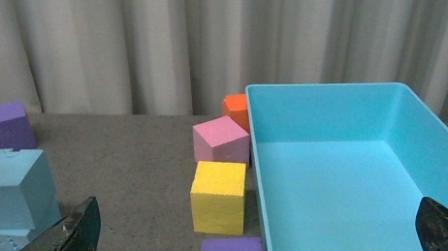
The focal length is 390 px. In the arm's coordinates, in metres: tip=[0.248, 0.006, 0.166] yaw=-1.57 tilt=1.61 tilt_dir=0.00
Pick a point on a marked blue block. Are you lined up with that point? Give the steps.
Marked blue block: pixel (8, 189)
Where the gripper would land, going straight down: below the image
Error right in the image: about -0.215 m
Error up in the image: about 0.216 m
Image right, in the arm's axes = (cos(yaw), sin(yaw)) = (cos(-1.57), sin(-1.57)) = (0.001, -1.000)
Image up, in the arm's axes = (-sin(yaw), cos(yaw)) = (1.000, 0.001)
Move = error right * image right + error up * image up = -0.215 * (0.001, -1.000) + 0.216 * (1.000, 0.001) = (0.216, 0.215) m
Goal = tip + move = (0.248, 0.006) + (0.216, 0.215) = (0.464, 0.221) m
Length of the move = sqrt(0.216^2 + 0.215^2) = 0.305 m
Lined up (within 0.02 m)? 0.305 >= 0.02, so no
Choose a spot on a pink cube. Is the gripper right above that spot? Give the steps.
Pink cube: pixel (221, 141)
Where the gripper would land, going straight down: below the image
Error right in the image: about -0.011 m
Error up in the image: about 0.372 m
Image right, in the arm's axes = (cos(yaw), sin(yaw)) = (cos(-1.57), sin(-1.57)) = (0.001, -1.000)
Image up, in the arm's axes = (-sin(yaw), cos(yaw)) = (1.000, 0.001)
Move = error right * image right + error up * image up = -0.011 * (0.001, -1.000) + 0.372 * (1.000, 0.001) = (0.372, 0.011) m
Goal = tip + move = (0.248, 0.006) + (0.372, 0.011) = (0.620, 0.017) m
Length of the move = sqrt(0.372^2 + 0.011^2) = 0.372 m
Lined up (within 0.02 m)? 0.372 >= 0.02, so no
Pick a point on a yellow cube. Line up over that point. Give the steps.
Yellow cube: pixel (216, 193)
Where the gripper would land, going straight down: below the image
Error right in the image: about -0.017 m
Error up in the image: about 0.263 m
Image right, in the arm's axes = (cos(yaw), sin(yaw)) = (cos(-1.57), sin(-1.57)) = (0.001, -1.000)
Image up, in the arm's axes = (-sin(yaw), cos(yaw)) = (1.000, 0.001)
Move = error right * image right + error up * image up = -0.017 * (0.001, -1.000) + 0.263 * (1.000, 0.001) = (0.263, 0.017) m
Goal = tip + move = (0.248, 0.006) + (0.263, 0.017) = (0.511, 0.023) m
Length of the move = sqrt(0.263^2 + 0.017^2) = 0.264 m
Lined up to begin with (within 0.02 m)? 0.264 >= 0.02, so no
